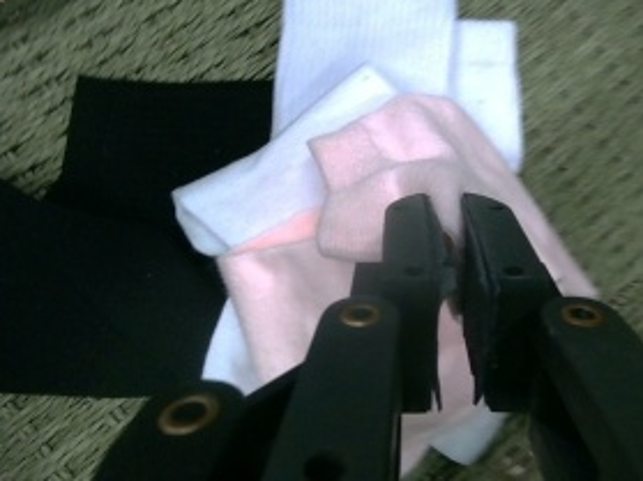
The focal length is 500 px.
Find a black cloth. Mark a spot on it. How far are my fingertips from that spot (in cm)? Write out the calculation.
Where the fingertips would meet: at (439, 238), depth ≈ 11.4 cm
Black cloth: at (65, 291), depth ≈ 17.0 cm
Forward = object depth − fingertip depth = 17.0 − 11.4 = 5.6 cm
Right of the fingertips ≈ -12.3 cm
Down from the fingertips ≈ 2.2 cm
Total distance = √(forward² + right² + down²) = √(5.6² + (-12.3)² + 2.2²) = 13.7 cm
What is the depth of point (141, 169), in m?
0.186
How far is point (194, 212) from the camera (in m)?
0.172
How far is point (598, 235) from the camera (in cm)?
22.2
